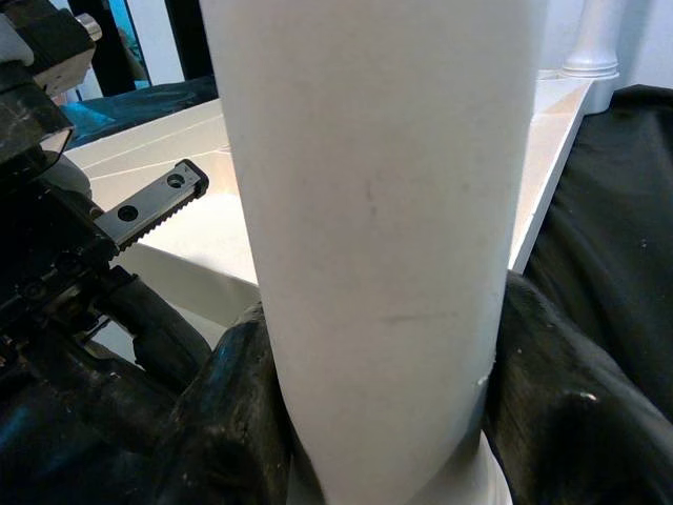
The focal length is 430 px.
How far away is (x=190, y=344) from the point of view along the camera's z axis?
12.5cm

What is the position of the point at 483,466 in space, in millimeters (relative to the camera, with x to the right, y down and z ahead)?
(25, 38, 72)

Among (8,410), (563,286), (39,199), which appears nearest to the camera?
(39,199)

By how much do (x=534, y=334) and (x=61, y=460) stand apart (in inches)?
6.15

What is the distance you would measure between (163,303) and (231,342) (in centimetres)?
7.3

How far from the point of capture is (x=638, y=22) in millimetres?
478

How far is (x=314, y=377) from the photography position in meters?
0.06

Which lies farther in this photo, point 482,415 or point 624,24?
point 624,24

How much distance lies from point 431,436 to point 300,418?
0.75 inches

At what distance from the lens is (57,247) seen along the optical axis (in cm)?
10.6

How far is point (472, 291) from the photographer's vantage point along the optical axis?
5.3 centimetres

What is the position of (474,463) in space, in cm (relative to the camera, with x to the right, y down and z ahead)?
(2.2, 3.6, 6.9)

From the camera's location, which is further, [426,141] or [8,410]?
[8,410]

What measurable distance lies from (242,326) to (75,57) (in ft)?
0.21

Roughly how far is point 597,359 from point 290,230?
0.147 feet

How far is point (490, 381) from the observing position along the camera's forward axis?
6.6cm

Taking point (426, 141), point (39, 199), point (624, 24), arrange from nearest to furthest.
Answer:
point (426, 141) → point (39, 199) → point (624, 24)

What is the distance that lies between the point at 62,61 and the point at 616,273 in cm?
27.6

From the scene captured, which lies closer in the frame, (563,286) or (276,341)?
(276,341)

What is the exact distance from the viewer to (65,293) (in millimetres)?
109

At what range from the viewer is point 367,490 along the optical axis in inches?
2.49

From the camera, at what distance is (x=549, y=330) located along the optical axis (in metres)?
0.06

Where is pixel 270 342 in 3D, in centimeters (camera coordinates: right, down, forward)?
(-1.0, 1.4, 6.1)
